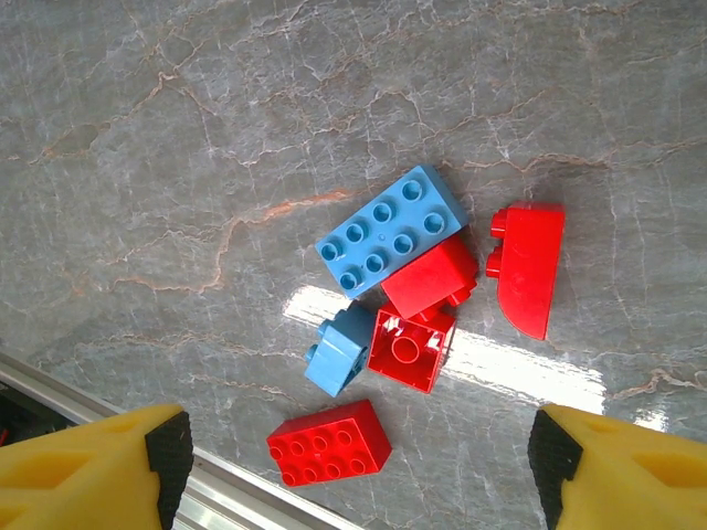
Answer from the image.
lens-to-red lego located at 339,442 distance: 8.7 inches.
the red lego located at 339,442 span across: 1.4 inches.
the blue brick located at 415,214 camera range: 7.1 inches.
